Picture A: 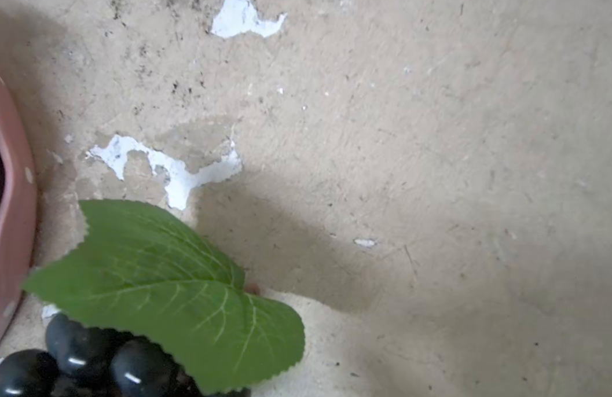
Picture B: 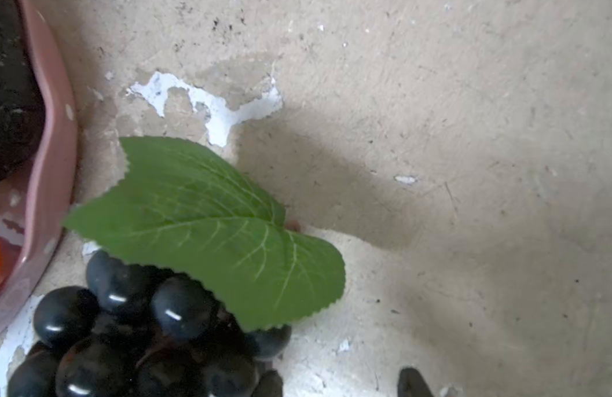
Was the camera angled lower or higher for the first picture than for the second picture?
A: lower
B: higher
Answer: B
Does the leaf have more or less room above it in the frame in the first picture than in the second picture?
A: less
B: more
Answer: B
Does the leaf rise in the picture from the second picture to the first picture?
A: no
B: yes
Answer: A
